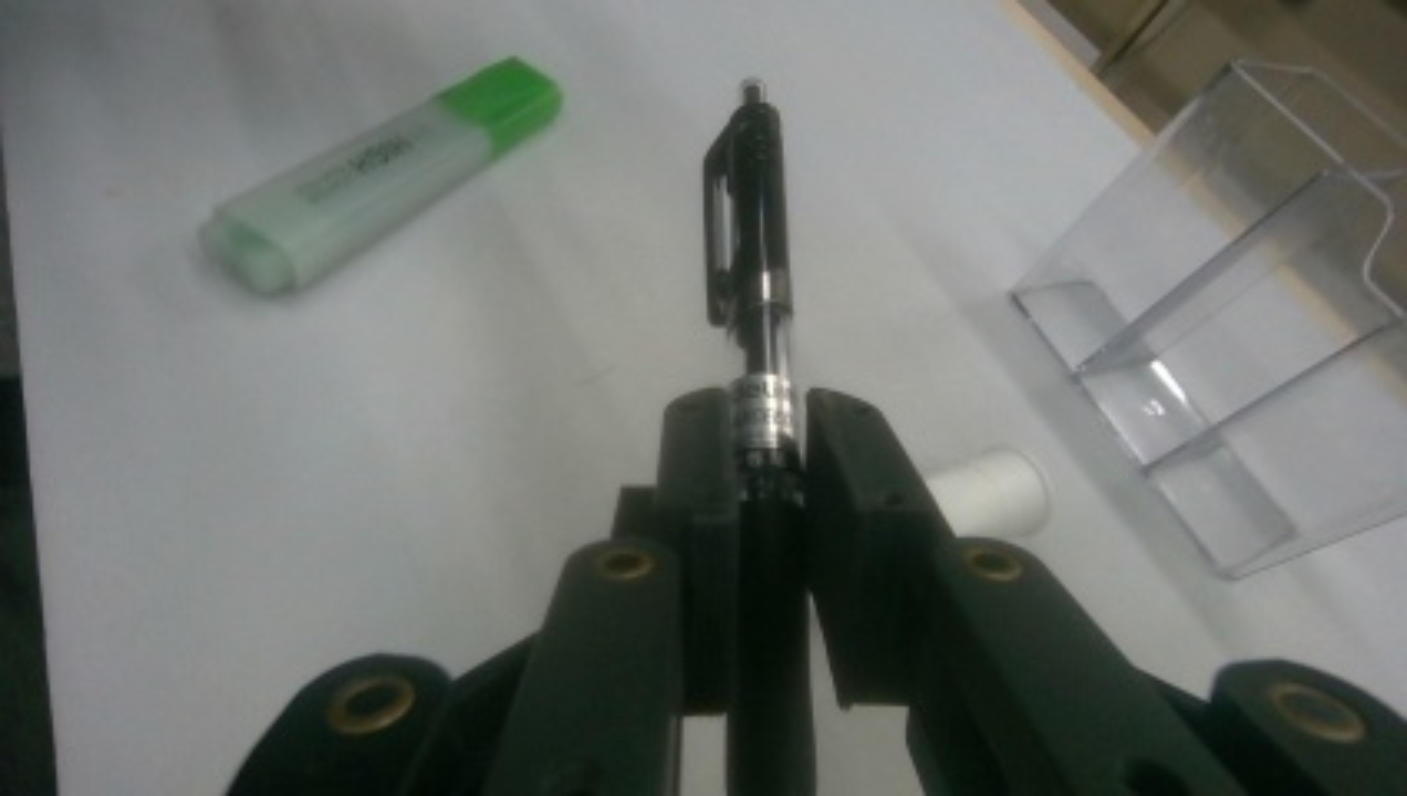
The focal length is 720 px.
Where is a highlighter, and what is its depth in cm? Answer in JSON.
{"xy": [383, 164], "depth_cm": 19.1}
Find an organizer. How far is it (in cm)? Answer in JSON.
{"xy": [1226, 333], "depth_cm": 21.8}
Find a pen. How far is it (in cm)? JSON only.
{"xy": [748, 213], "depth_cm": 11.4}
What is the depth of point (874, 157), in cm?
30.7
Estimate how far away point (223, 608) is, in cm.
13.5
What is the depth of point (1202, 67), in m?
1.392
